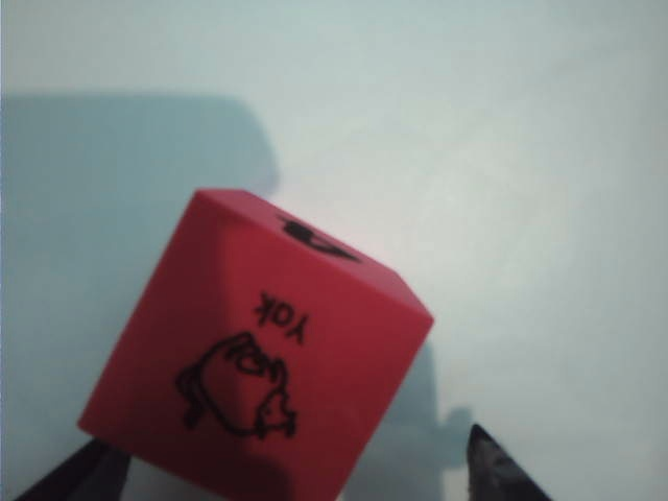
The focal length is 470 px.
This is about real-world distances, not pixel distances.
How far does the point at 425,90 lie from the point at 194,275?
8.6 centimetres

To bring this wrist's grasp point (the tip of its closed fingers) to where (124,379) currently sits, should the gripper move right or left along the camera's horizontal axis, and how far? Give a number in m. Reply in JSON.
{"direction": "left", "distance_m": 0.027}

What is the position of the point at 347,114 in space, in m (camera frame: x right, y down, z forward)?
(0.001, -0.038, 0.131)

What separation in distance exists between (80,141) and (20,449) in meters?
0.091

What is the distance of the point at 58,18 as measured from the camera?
0.124 metres

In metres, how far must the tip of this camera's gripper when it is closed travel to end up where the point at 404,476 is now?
0.065

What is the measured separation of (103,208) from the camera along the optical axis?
131 mm

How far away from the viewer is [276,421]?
0.082m

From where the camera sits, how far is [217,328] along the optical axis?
0.079m

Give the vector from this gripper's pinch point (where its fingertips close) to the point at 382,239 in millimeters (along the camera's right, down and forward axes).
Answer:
(21, -41, 41)

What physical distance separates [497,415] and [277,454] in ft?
0.280

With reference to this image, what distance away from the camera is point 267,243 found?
0.257ft

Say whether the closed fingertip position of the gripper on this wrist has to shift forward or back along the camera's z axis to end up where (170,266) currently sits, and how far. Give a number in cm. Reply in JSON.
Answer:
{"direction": "back", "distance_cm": 1.7}

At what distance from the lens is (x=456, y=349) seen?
0.140 meters

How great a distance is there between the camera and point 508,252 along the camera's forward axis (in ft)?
0.451

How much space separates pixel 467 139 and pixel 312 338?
0.080 metres

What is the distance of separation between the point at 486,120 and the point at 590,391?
0.087 meters

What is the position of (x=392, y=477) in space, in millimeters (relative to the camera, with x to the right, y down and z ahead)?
(15, 69, 144)

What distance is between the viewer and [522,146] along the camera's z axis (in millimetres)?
134

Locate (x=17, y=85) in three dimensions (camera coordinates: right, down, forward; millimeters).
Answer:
(-87, -44, 126)

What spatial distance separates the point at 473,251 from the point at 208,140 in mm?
81

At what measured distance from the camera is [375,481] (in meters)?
0.144
